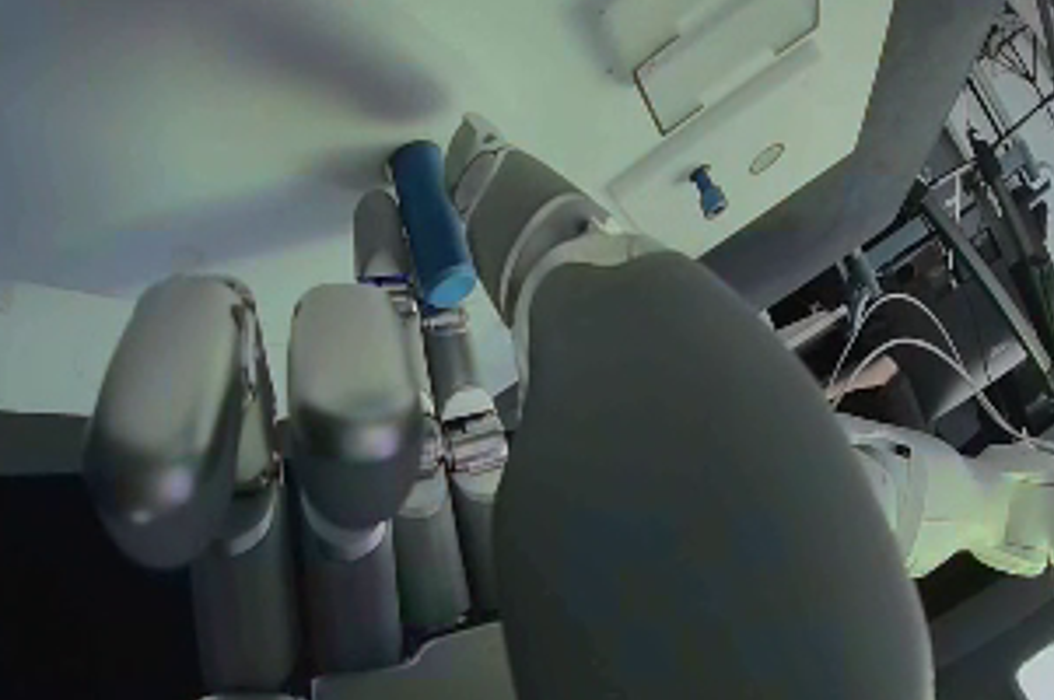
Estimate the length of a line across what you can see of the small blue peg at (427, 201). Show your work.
Physical size ≈ 4.3 cm
Opposite edges: (413, 141), (453, 308)
Size in pixels = sqrt((453 - 413)^2 + (308 - 141)^2) = 172 px
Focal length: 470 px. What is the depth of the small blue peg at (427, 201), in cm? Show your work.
Depth = focal length * physical size / size in pixels = 470 * 4.3 / 172 = 11.8 cm
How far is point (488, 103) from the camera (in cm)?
14.3
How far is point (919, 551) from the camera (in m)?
0.318
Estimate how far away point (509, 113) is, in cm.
15.1
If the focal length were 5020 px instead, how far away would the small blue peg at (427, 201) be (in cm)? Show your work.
Depth = focal length * physical size / size in pixels = 5020 * 4.3 / 172 = 125.5 cm
